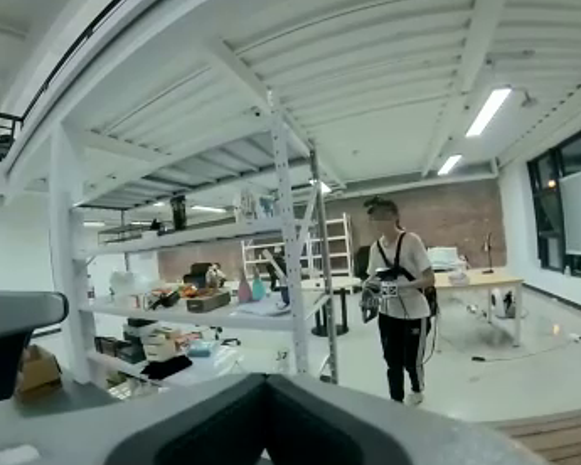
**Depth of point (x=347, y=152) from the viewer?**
14.1 ft

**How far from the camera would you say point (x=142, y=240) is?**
4.2 ft

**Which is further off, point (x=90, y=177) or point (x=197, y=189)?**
point (x=90, y=177)

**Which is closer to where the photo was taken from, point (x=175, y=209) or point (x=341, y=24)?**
point (x=175, y=209)

